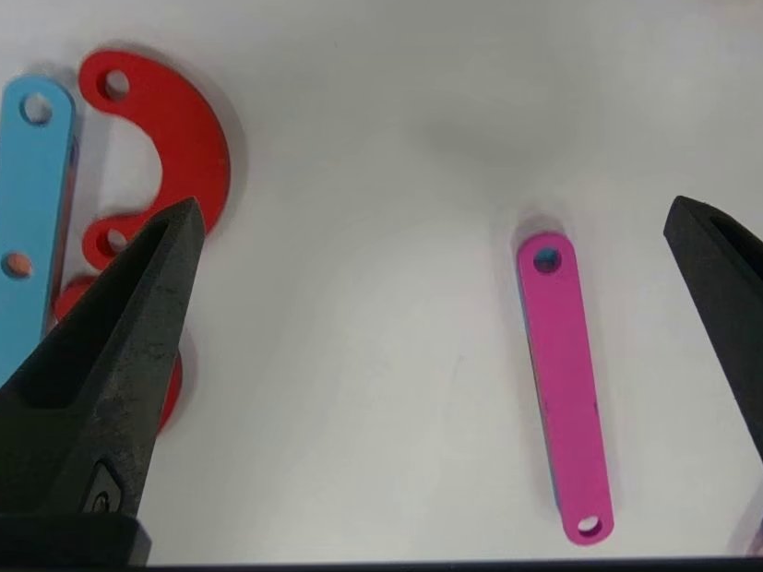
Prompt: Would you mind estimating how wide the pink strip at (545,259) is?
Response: The span of the pink strip at (545,259) from edge to edge is 0.021 meters.

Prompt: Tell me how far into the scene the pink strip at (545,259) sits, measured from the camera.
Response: Seen from the camera, the pink strip at (545,259) lies at a depth of 0.209 meters.

